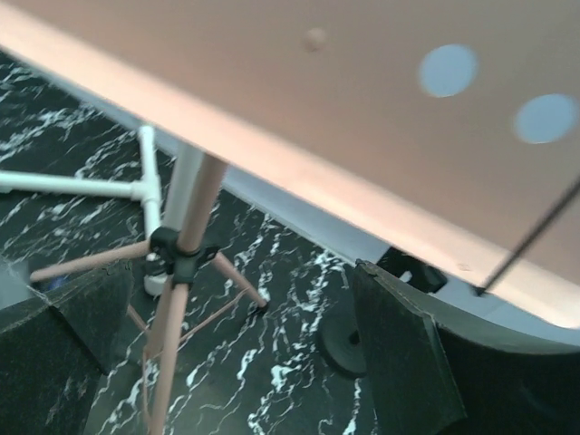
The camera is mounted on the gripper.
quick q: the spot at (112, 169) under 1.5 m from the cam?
Yes.
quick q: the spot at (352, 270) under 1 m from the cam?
Yes.
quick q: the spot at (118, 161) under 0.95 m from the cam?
Yes.
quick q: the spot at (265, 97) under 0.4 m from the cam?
Yes.
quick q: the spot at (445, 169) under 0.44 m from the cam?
Yes.
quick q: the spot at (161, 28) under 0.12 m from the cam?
No.
